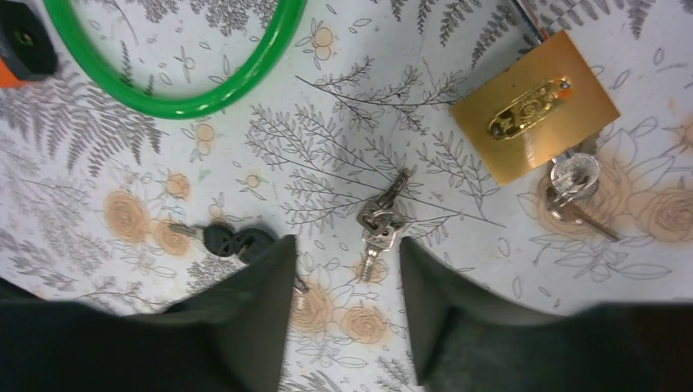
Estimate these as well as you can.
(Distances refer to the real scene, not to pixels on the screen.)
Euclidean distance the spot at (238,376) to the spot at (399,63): 16 cm.
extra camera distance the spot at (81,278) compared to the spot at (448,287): 20 cm.
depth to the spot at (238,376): 7 cm.
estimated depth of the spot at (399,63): 18 cm.
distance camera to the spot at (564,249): 18 cm.
